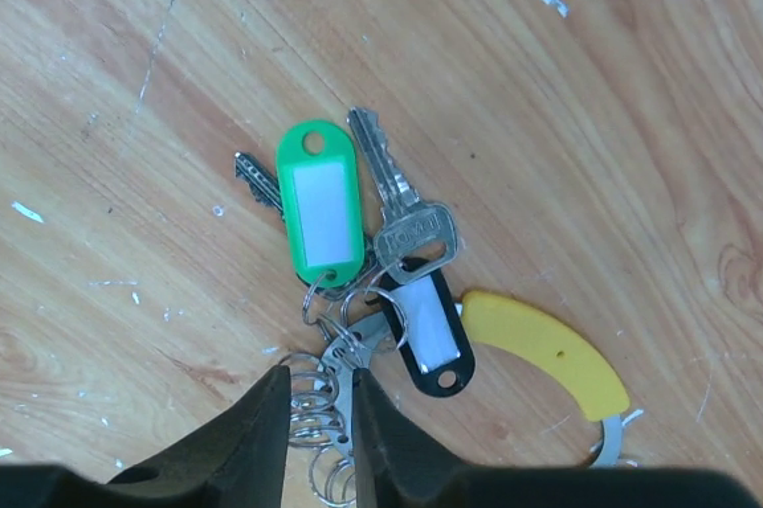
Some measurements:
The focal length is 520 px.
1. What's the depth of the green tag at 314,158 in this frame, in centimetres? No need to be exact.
around 14 centimetres
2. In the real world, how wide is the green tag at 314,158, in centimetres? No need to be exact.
around 2 centimetres
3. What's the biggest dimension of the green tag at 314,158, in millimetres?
around 48 millimetres
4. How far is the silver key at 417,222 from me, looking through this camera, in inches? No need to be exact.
around 6 inches
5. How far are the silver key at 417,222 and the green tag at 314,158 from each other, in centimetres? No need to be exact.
around 4 centimetres
